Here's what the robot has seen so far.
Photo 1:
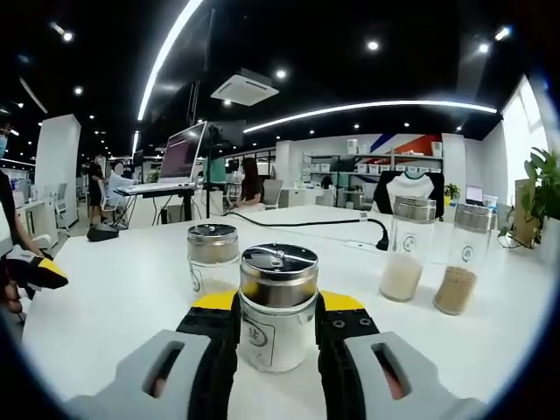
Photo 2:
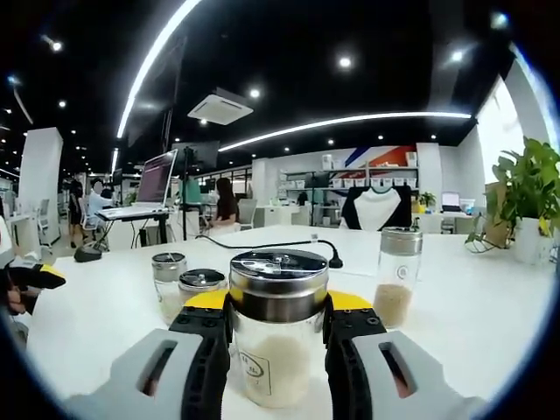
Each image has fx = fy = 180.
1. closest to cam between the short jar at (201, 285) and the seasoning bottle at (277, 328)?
The seasoning bottle
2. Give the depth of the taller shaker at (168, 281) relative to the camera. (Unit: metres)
0.16 meters
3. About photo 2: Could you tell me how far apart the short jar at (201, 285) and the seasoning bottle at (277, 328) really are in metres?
0.08 meters
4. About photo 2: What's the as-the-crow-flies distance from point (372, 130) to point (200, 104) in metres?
4.24 meters
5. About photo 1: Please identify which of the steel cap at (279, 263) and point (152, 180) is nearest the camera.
The steel cap at (279, 263)
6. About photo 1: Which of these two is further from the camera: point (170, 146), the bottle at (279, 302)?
Point (170, 146)
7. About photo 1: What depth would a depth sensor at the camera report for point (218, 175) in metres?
1.82 meters
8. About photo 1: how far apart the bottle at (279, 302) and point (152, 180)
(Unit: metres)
3.24 meters
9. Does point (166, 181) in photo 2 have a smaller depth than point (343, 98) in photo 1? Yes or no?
Yes
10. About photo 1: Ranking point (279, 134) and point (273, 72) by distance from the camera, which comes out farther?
Point (279, 134)
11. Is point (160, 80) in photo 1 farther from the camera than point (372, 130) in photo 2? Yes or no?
No
